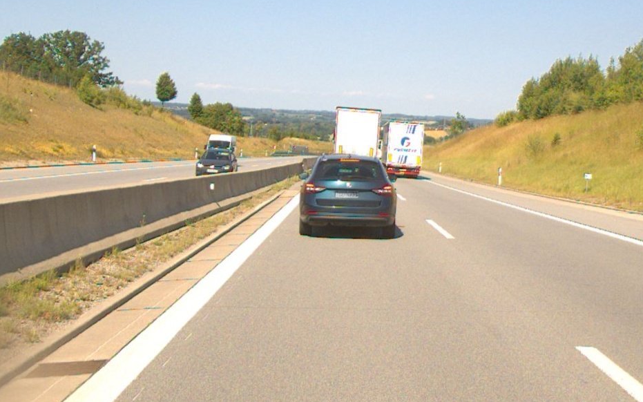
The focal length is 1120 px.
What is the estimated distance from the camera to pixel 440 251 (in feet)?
59.2

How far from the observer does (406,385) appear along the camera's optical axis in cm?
751

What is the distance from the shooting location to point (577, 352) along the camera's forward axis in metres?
8.79

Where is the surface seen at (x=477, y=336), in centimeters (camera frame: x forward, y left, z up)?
(949, -133, -110)

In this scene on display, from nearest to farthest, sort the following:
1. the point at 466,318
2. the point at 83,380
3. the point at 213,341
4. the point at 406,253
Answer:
the point at 83,380 → the point at 213,341 → the point at 466,318 → the point at 406,253

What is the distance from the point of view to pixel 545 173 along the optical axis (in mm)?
67930

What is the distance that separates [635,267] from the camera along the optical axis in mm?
15865

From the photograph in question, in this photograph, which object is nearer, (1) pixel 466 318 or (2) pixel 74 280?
(1) pixel 466 318

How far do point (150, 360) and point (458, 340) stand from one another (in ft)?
8.59

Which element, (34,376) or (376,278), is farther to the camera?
(376,278)

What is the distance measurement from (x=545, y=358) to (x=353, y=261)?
7.61m

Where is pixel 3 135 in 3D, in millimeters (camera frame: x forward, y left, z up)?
(68196, 19147, 3790)

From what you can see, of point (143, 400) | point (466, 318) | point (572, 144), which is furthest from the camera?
point (572, 144)

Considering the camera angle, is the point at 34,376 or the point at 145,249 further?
the point at 145,249

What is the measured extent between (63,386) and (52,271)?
15.2ft

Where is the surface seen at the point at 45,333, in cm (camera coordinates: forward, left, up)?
(940, 227, -104)

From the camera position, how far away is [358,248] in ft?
59.5

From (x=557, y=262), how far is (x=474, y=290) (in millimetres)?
4052

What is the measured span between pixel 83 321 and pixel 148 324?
579 mm

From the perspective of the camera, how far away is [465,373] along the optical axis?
25.7 feet

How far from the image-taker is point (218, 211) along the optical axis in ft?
86.5

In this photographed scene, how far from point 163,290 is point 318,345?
13.7 ft

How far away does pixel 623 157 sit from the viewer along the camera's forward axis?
56.9 meters
